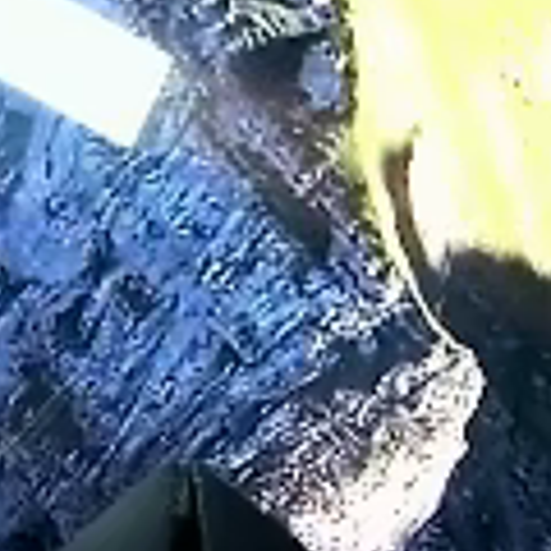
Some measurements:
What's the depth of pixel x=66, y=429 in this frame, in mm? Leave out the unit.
373
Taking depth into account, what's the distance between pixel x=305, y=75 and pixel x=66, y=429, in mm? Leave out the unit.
150
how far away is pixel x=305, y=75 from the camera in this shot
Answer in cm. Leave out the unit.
33.2
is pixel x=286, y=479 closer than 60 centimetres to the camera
Yes.
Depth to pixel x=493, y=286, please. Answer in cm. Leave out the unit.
34.4
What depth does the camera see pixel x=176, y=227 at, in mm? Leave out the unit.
349
